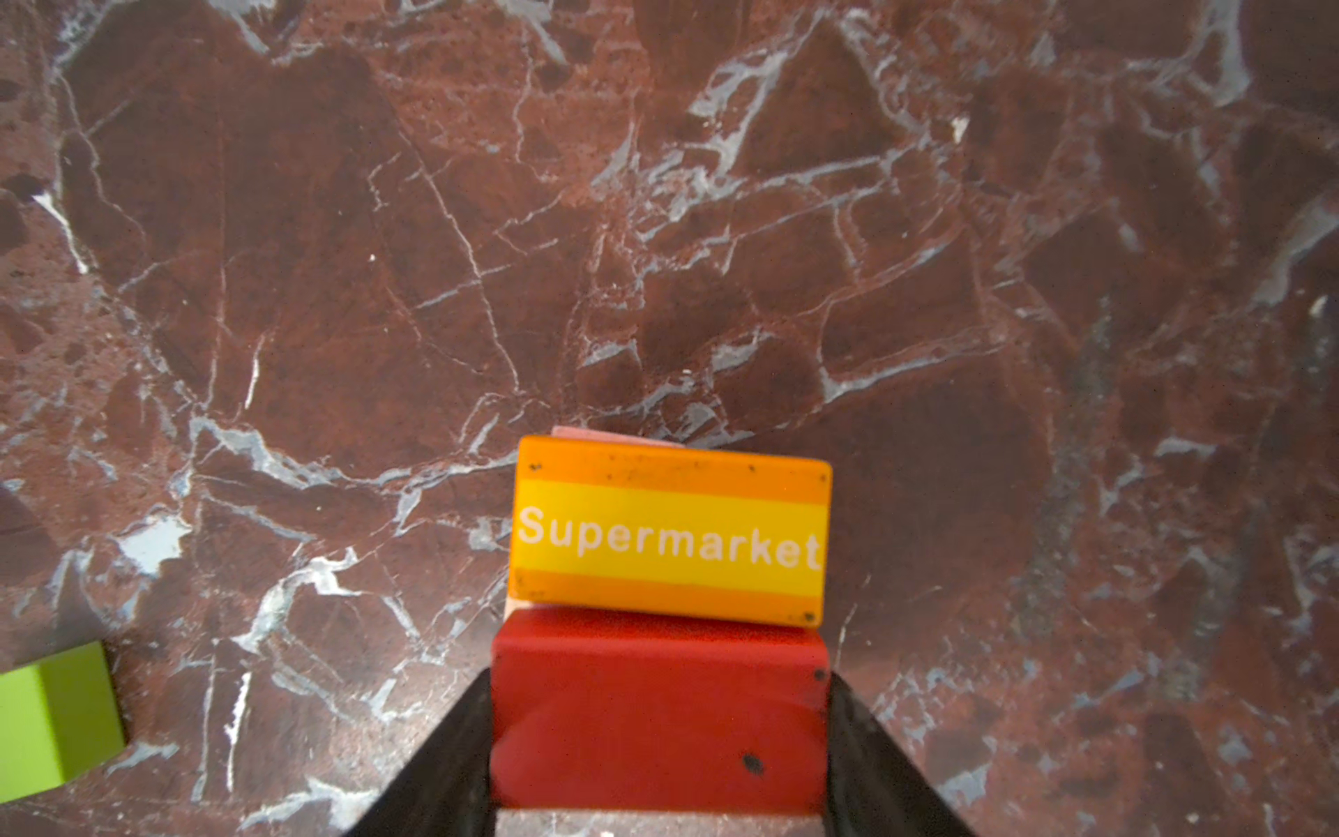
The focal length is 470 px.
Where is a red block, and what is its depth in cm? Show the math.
Location: (648, 713)
Edges: (493, 706), (826, 714)
Apparent span = √((826 − 493)² + (714 − 706)²) = 333 px
Actual span ≈ 5.9 cm
Depth = focal length × actual span / apparent span = 470 × 5.9 / 333 = 8.3 cm
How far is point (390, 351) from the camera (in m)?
0.135
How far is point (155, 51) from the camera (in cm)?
13.9
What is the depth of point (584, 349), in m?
0.132
